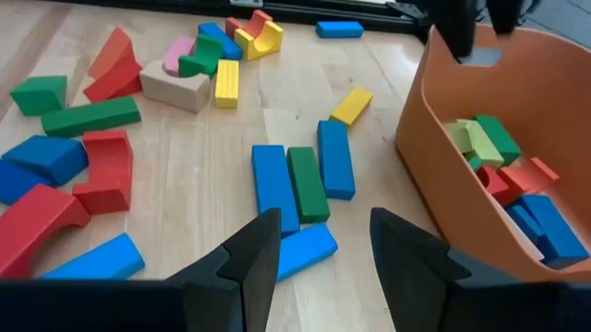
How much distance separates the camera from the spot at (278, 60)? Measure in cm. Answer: I'd estimate 39.5 cm.
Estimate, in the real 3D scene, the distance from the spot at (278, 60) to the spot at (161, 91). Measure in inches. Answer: Around 6.3 in.
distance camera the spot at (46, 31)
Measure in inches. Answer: I'd say 13.7 in.
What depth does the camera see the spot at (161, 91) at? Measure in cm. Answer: Roughly 29.9 cm.
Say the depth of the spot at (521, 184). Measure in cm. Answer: It's about 27.8 cm away.
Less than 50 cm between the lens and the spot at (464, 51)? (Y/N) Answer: Y
